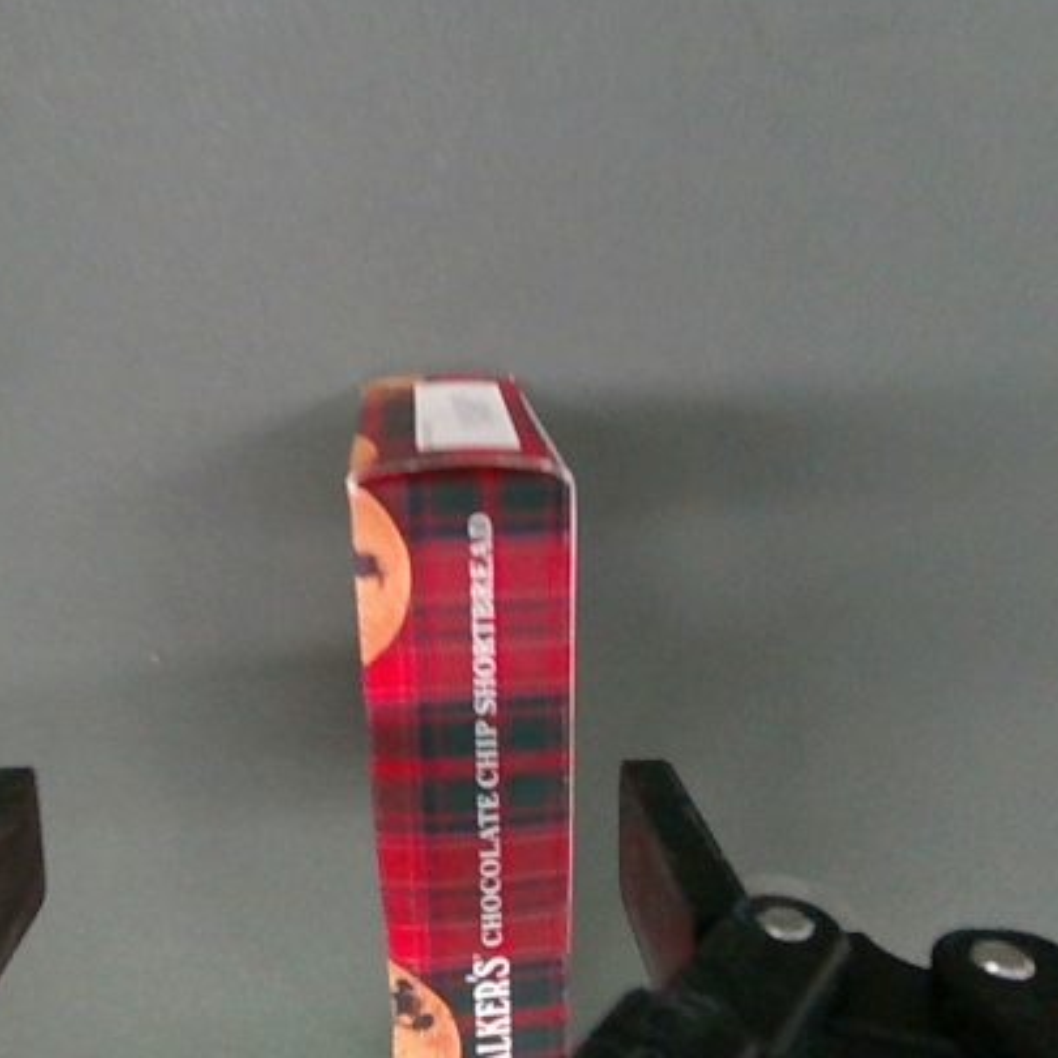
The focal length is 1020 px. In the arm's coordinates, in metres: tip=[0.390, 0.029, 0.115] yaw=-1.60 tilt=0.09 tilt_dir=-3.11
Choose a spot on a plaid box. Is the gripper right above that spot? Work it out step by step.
Plaid box: at (461, 495)
Spot straight below the gripper: (345, 541)
Offset right in the image ≈ 0.024 m
Offset up in the image ≈ 0.039 m
Image right, in the arm's axes = (cos(yaw), sin(yaw)) = (cos(-1.60), sin(-1.60)) = (-0.029, -1.000)
Image up, in the arm's axes = (-sin(yaw), cos(yaw)) = (1.000, -0.029)
Move = offset right × image right + offset up × image up = 0.024 × (-0.029, -1.000) + 0.039 × (1.000, -0.029) = (0.038, -0.025) m
Target = tip + move = (0.390, 0.029) + (0.038, -0.025) = (0.428, 0.004) m
Length of the move = √(0.038² + (-0.025)²) = 0.045 m
Lined up (within 0.02 m)? 0.045 ≥ 0.02, so no
